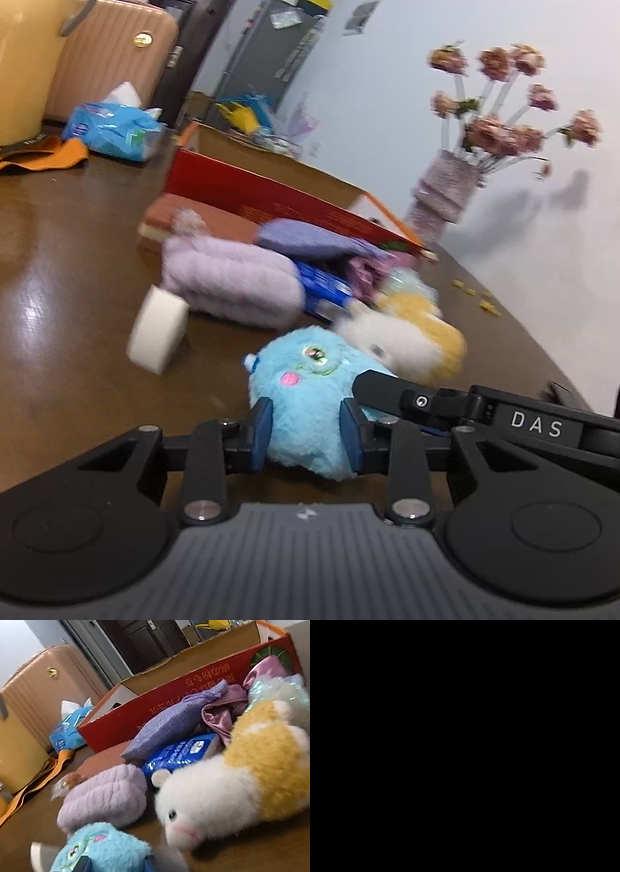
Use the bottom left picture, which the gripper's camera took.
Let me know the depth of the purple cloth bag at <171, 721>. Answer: 0.281 m
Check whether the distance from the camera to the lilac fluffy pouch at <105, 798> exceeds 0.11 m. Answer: yes
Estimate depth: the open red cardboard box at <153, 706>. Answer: 0.360 m
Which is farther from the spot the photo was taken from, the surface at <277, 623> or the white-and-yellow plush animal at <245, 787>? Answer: the surface at <277, 623>
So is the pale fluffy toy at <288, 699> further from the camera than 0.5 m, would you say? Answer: no
